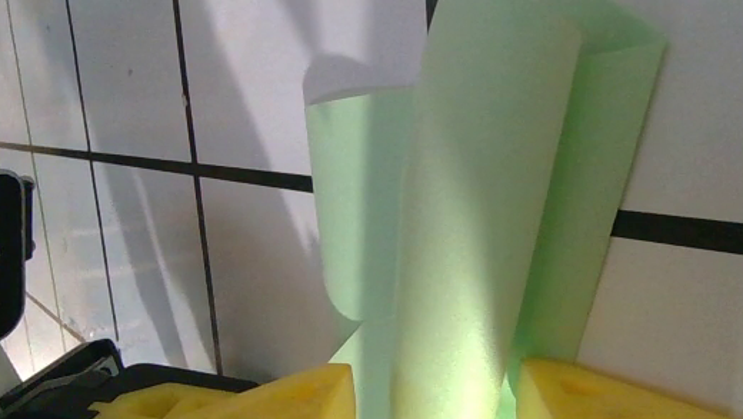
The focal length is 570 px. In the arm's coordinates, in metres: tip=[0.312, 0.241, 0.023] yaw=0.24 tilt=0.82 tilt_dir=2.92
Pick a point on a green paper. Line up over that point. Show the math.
Green paper: at (493, 90)
Going straight down, the gripper lands at: (433, 391)
Error right in the image ≈ 0.016 m
Error up in the image ≈ 0.049 m
Image right, in the arm's axes = (cos(yaw), sin(yaw)) = (cos(0.24), sin(0.24)) = (0.971, 0.238)
Image up, in the arm's axes = (-sin(yaw), cos(yaw)) = (-0.238, 0.971)
Move = error right × image right + error up × image up = 0.016 × (0.971, 0.238) + 0.049 × (-0.238, 0.971) = (0.004, 0.051) m
New position = tip + move = (0.312, 0.241) + (0.004, 0.051) = (0.316, 0.292) m
Length of the move = √(0.004² + 0.051²) = 0.051 m
Lined up to begin with (within 0.02 m)? 0.051 ≥ 0.02, so no
